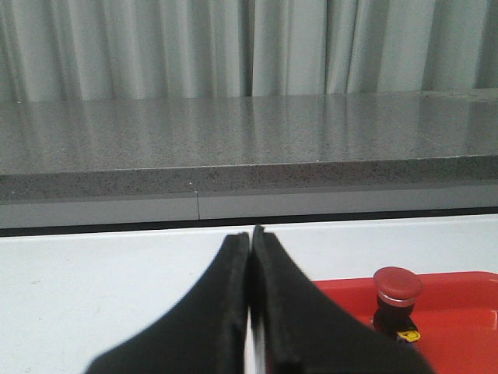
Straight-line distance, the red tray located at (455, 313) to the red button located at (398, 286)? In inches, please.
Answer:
5.3 inches
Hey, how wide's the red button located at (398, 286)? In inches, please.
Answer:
1.4 inches
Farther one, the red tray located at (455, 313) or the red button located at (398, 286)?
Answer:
the red tray
